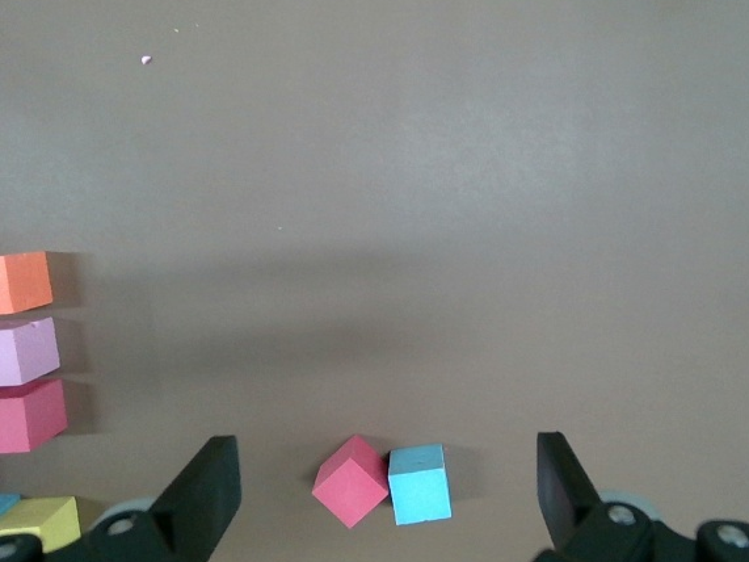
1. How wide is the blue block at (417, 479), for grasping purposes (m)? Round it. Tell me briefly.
0.06 m wide.
